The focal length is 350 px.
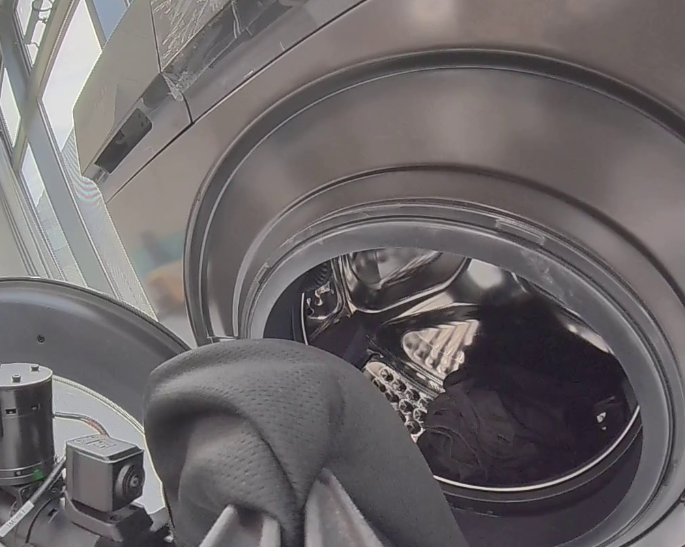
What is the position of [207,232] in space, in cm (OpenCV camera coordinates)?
(-10.4, -3.2, 26.1)

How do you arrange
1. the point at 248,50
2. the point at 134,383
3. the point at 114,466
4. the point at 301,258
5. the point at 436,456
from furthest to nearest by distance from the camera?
1. the point at 436,456
2. the point at 134,383
3. the point at 301,258
4. the point at 248,50
5. the point at 114,466

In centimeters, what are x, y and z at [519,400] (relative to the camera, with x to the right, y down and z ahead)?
(20.9, 14.4, 38.4)

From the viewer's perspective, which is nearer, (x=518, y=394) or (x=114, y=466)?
(x=114, y=466)

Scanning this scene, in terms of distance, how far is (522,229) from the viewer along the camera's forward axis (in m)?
0.15

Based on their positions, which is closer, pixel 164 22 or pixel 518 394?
pixel 164 22

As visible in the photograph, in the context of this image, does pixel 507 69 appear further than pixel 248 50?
No

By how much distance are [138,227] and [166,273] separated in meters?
0.06

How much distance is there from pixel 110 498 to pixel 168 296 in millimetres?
229

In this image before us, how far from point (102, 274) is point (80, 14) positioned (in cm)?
168.6

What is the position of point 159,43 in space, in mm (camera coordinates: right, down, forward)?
(-116, -156, 190)

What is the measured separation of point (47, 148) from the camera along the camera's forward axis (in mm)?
1869

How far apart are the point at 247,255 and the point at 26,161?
3550 mm

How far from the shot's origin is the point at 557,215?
14.2cm

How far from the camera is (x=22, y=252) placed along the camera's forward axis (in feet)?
8.31

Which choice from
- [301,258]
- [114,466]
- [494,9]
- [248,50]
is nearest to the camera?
[494,9]

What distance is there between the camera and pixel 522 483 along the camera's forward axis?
1.004ft

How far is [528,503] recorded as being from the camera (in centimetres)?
28.1

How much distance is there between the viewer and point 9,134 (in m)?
2.33

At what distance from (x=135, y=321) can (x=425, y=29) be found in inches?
12.26

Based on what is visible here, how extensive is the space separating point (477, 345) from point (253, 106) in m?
0.44

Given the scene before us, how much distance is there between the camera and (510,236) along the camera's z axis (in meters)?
0.15

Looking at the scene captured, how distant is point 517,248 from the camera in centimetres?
15.4
